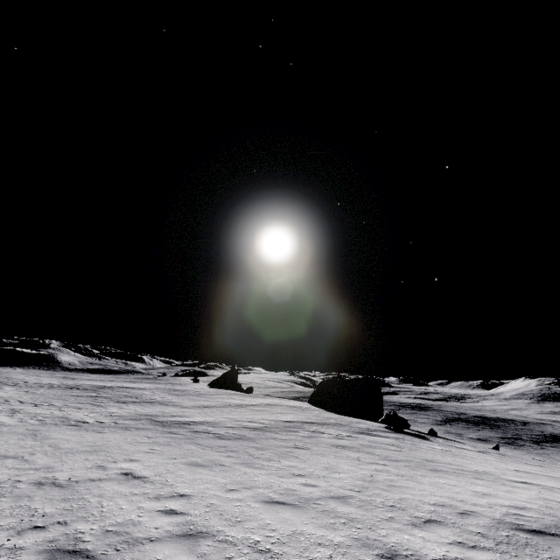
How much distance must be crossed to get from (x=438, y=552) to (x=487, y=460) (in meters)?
15.2

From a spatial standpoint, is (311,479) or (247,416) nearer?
(311,479)

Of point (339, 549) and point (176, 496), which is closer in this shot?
point (339, 549)

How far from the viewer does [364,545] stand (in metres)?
5.06

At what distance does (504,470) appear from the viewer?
44.0 ft

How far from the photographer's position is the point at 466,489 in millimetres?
9117

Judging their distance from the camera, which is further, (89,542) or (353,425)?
(353,425)

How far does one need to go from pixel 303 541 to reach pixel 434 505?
179 inches

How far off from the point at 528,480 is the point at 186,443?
14.6m

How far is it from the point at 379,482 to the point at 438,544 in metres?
4.12

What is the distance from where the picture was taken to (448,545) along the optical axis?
531 cm

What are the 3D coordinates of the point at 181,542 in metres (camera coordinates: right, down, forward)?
(-1.65, 4.40, 4.69)

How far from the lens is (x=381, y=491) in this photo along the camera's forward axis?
821 cm

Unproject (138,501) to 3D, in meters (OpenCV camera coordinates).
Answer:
(-3.17, 4.97, 6.28)

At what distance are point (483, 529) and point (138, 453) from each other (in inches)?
434

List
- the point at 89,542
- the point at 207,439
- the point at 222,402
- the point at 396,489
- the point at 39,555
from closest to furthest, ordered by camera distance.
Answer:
the point at 39,555 → the point at 89,542 → the point at 396,489 → the point at 207,439 → the point at 222,402

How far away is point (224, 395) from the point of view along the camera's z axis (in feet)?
151

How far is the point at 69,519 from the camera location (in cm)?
534

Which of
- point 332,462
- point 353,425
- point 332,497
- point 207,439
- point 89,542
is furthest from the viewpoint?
point 353,425

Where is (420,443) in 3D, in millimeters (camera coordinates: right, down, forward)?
(9436, 10964, 18812)

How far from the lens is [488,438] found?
5703cm

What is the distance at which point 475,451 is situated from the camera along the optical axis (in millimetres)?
19047

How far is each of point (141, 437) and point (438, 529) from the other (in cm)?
1304
